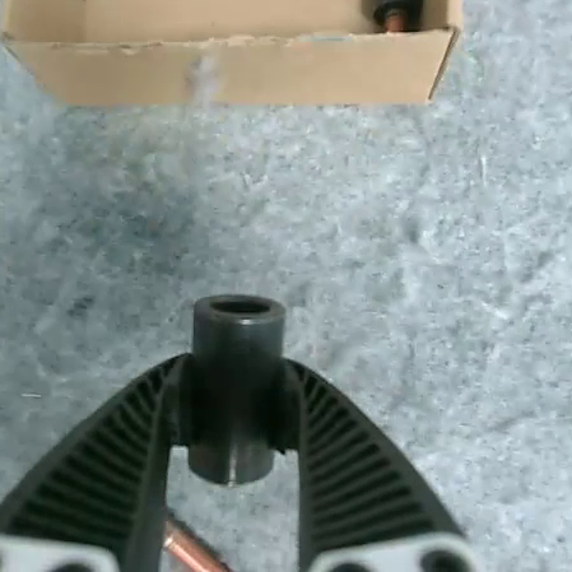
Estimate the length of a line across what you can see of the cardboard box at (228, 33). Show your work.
True span ≈ 14.8 cm
Edges: (3, 33), (457, 33)
Span in pixels = 457 − 3 = 454 px
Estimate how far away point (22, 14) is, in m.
0.20
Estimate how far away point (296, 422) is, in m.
0.11
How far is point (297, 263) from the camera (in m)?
0.22
